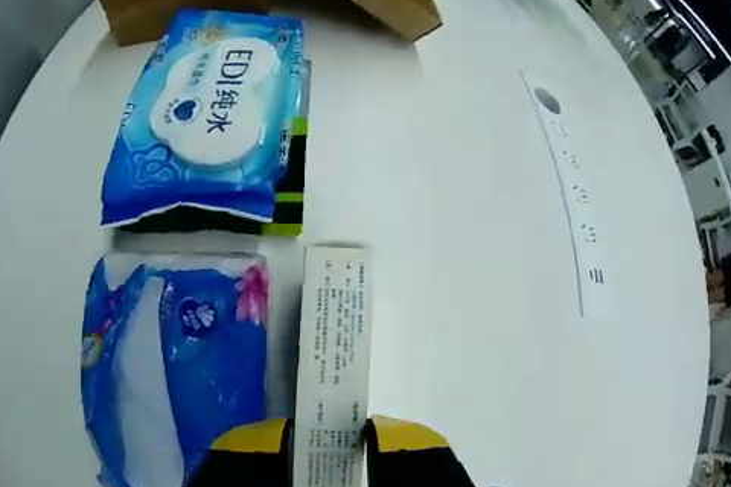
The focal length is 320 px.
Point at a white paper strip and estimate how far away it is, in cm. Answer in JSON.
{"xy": [568, 178], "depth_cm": 24.9}
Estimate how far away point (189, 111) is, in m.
0.160
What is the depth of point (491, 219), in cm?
21.8
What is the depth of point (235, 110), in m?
0.164
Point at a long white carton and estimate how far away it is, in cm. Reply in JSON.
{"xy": [332, 361], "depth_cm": 11.9}
